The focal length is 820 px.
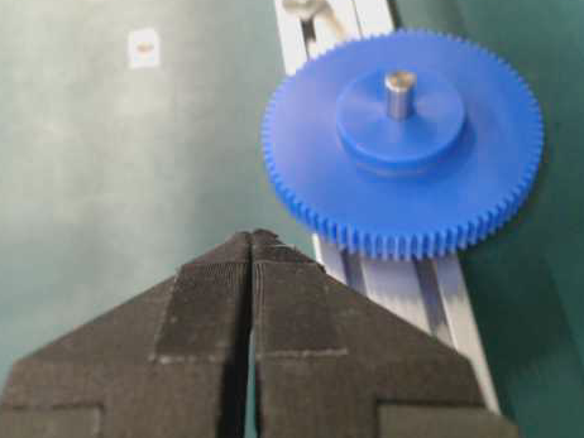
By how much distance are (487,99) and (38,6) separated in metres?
0.30

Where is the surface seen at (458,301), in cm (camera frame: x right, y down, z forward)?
(7.1, 3.5, 35.1)

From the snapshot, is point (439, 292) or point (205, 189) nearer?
point (439, 292)

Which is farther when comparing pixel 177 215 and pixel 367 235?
pixel 177 215

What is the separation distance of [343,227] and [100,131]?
7.17 inches

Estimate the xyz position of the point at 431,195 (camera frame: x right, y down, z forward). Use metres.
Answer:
(0.057, -0.010, 0.338)

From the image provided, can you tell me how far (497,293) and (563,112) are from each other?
0.11 meters

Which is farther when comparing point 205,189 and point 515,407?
point 205,189

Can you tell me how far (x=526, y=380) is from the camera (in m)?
0.34

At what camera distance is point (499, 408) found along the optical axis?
0.34 metres

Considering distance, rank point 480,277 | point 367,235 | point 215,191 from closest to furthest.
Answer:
point 367,235 → point 480,277 → point 215,191

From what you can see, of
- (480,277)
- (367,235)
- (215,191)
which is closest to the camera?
(367,235)

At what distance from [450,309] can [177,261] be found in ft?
0.44

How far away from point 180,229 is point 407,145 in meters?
0.13

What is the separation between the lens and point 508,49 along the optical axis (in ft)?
1.49

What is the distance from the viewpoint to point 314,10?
0.45 m

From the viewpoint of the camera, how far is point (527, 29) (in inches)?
18.14

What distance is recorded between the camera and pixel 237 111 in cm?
45.0

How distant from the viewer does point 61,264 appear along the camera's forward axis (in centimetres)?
40.5

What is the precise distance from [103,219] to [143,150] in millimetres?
47

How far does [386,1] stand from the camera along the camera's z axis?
47.9cm

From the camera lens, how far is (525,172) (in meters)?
0.34

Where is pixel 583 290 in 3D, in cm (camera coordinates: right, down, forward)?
(12.9, 3.2, 36.6)
